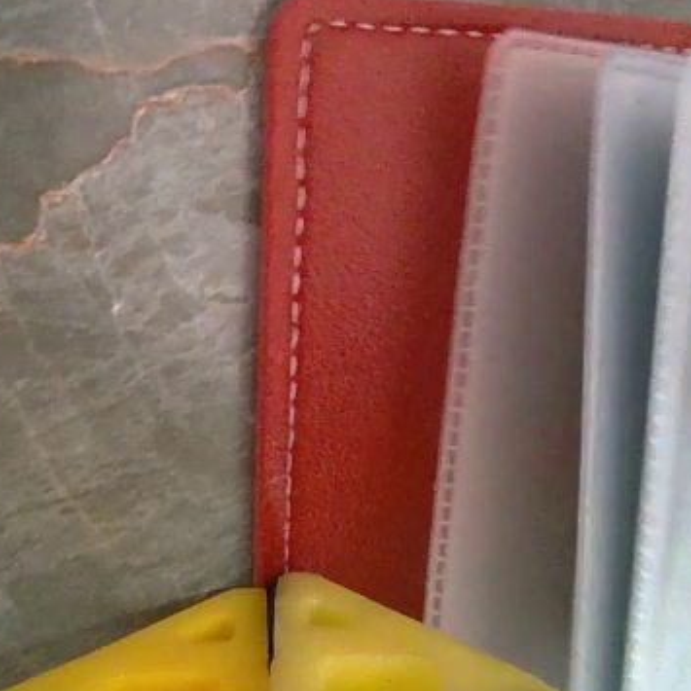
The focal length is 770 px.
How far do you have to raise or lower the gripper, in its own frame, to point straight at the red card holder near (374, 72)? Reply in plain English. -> The gripper's vertical error to the red card holder near (374, 72), expressed in its own frame, is 0.062 metres up.
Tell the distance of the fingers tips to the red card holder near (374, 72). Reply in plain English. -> The red card holder near (374, 72) is located 0.065 metres from the end effector's fingertips.
